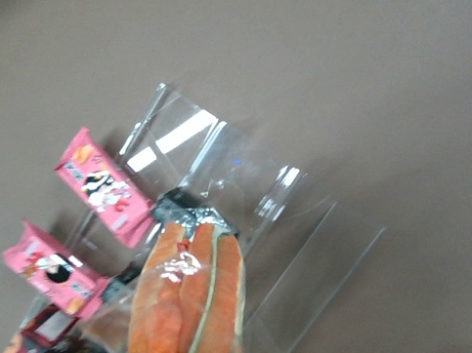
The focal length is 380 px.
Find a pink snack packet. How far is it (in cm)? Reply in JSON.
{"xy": [86, 167], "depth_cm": 38.3}
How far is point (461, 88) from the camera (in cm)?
39.6
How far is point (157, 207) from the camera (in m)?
0.30
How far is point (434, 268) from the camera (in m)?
0.43
